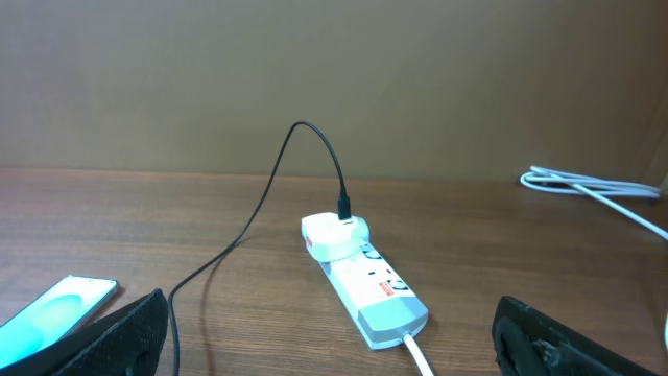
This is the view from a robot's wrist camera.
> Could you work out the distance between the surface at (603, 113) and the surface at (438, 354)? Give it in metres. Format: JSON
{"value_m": 0.532}
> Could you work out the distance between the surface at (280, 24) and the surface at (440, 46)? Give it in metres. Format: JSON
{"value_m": 0.260}
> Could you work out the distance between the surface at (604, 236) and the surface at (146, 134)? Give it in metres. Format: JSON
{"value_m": 0.769}
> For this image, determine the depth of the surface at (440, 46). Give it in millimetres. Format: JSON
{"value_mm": 540}
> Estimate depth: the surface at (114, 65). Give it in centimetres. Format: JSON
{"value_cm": 58.8}
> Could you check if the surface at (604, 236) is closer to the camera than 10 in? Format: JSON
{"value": false}
